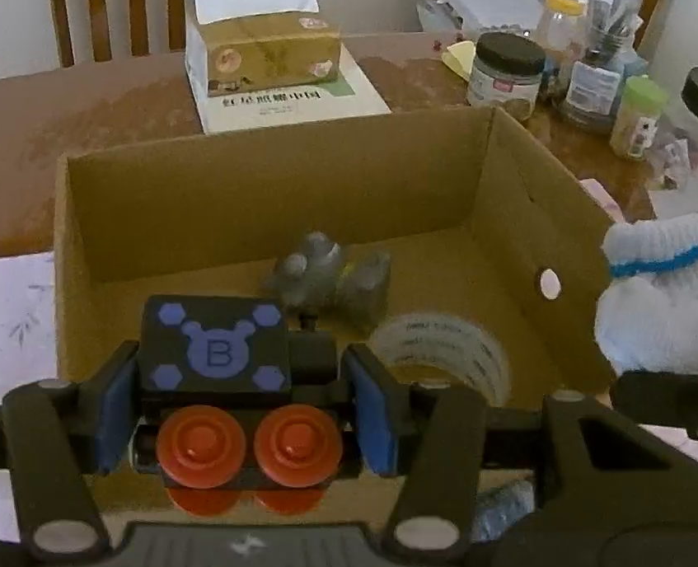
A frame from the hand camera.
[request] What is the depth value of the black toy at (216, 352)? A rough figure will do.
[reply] 131mm.
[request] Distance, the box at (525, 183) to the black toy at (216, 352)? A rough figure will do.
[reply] 303mm.
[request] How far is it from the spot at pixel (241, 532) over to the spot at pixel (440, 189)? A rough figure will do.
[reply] 382mm.
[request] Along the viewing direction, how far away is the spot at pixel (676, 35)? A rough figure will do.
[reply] 1149mm.
